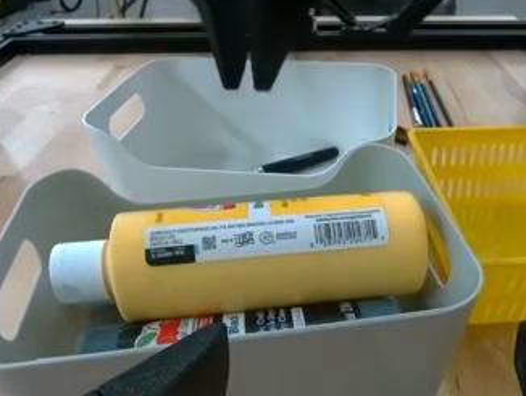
- Work out how the tool tip must move in its own frame to touch the grey plastic bin at (331, 382). Measure in mm. Tell me briefly.
- 9 mm left, 62 mm down and 79 mm forward to reach the grey plastic bin at (331, 382).
- Measured only along the gripper's pointing direction, how far away from the fingertips is the white cap at (76, 257)? Measure in mm. Tell me briefly.
- Roughly 115 mm.
- What left-right shift would put the TCP in line with the white cap at (76, 257)? Measure in mm. Tell me briefly.
- Probably 119 mm left.
- Checking alignment with the yellow bottle at (242, 256): does the arm go left or right? Tell me briefly.
- My answer: left.
- Given the gripper's current pointing direction, how far ahead of the fingertips is the yellow bottle at (242, 256)? Measure in mm. Tell me briefly.
- 111 mm forward.
